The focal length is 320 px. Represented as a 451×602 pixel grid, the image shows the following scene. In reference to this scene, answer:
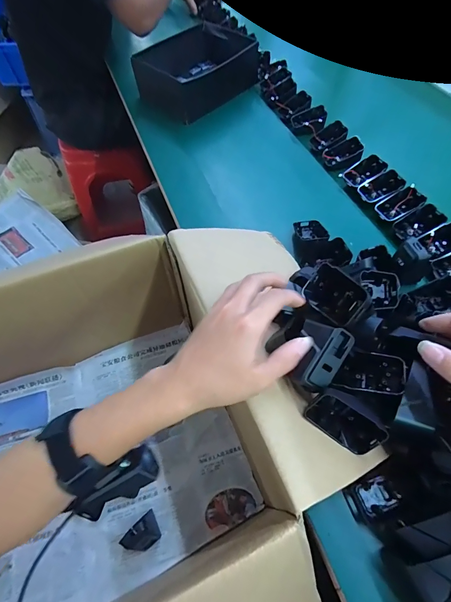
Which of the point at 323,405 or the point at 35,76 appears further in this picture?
the point at 35,76

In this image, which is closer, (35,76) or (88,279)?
(88,279)

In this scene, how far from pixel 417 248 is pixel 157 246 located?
347 mm

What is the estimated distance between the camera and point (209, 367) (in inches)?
10.30

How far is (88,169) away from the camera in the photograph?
1.106 meters

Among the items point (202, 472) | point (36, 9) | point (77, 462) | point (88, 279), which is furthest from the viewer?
point (36, 9)

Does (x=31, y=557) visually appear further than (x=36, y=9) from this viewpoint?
No

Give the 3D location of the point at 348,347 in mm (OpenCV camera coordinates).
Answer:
(120, 45, 313)

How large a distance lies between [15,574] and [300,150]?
839mm

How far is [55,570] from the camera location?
17.97 inches

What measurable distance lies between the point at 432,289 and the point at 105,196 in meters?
1.120

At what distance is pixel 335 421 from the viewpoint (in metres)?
0.321

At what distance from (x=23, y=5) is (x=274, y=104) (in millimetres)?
637

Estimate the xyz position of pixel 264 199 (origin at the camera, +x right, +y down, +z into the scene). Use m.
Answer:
(0.072, -0.190, 0.600)

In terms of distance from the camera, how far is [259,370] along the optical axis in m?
0.269

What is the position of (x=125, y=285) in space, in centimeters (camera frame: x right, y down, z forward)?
(-14.5, -2.3, 46.4)

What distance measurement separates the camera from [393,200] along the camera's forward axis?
1.758 ft

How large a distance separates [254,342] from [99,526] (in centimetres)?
43.6

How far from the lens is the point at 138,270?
1.486 feet

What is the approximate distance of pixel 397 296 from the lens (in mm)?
403

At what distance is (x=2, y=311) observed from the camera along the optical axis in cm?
44.0

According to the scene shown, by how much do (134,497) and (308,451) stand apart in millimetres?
342

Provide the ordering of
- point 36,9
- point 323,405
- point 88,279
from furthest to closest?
1. point 36,9
2. point 88,279
3. point 323,405
